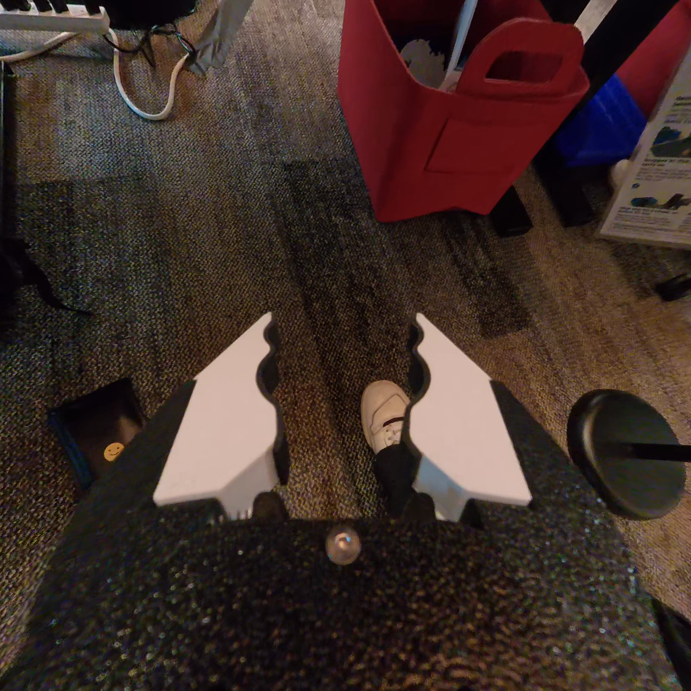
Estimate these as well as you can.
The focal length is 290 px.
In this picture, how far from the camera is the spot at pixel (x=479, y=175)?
about 56.9 cm
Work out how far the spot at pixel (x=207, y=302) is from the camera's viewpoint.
about 54.2 cm
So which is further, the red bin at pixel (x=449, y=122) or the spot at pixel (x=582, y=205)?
the spot at pixel (x=582, y=205)
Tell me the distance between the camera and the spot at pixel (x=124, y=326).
about 50.6 cm
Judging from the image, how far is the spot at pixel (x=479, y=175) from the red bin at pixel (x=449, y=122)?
about 15.5 cm
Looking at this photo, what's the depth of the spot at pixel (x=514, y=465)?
about 6.7 cm
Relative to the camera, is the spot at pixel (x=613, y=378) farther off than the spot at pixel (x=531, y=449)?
yes
